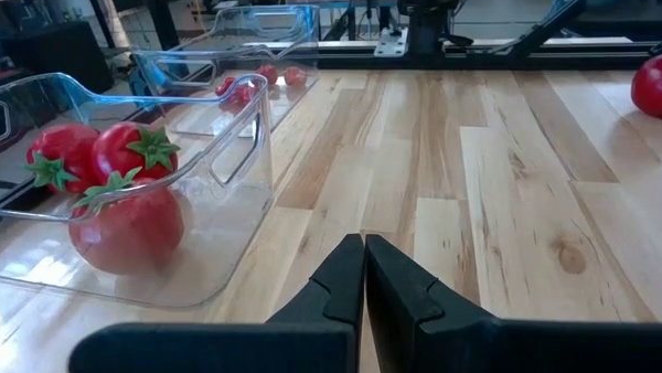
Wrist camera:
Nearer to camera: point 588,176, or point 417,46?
point 588,176
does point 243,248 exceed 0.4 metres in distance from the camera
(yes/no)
no
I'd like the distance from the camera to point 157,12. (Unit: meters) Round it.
2.76 metres
